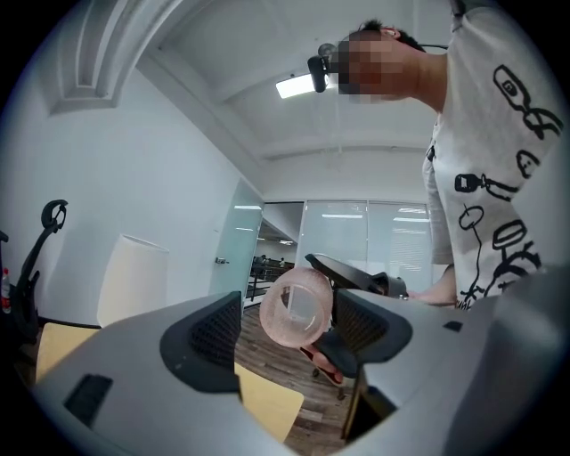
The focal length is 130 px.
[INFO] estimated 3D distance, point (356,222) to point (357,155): 1.5 m
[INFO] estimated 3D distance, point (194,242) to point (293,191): 2.0 m
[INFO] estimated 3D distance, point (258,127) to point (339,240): 2.6 m
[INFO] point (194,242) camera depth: 1.5 m
